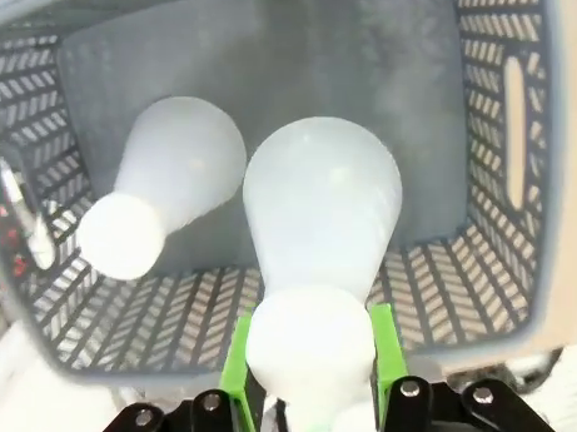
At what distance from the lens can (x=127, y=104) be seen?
304mm

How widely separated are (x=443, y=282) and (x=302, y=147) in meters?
0.14

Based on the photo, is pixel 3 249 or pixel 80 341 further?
pixel 80 341

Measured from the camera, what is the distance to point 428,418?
95 millimetres

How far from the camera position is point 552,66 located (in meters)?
0.16

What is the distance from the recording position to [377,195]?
0.671ft

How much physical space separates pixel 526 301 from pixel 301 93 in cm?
19.1

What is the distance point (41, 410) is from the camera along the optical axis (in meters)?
1.17

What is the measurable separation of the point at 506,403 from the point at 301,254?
85mm

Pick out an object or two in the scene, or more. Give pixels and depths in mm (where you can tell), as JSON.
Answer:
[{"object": "white conical flask", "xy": [322, 200], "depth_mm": 184}, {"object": "grey mesh basket", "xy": [522, 95]}]

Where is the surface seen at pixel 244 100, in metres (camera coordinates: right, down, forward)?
(-0.029, -0.078, 0.299)

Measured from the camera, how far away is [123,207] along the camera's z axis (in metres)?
0.19

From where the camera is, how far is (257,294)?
31.7 centimetres

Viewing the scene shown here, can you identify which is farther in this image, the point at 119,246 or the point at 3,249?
the point at 3,249

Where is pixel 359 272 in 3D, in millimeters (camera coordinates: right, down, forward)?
(25, 20, 157)

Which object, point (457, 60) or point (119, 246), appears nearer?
point (119, 246)

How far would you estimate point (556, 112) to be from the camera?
171 mm

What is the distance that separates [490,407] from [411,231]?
0.814ft
